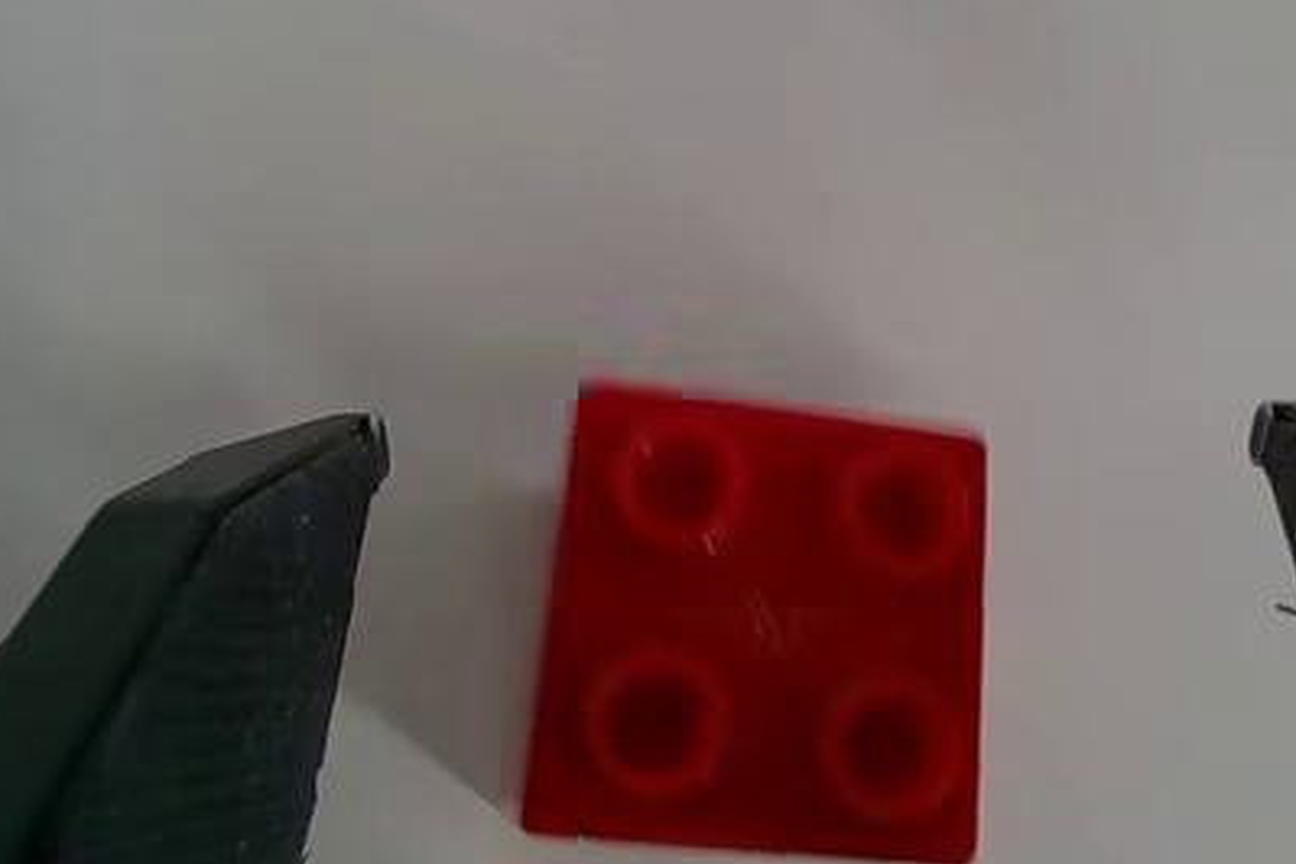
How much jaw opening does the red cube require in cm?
Looks like 3.3 centimetres.
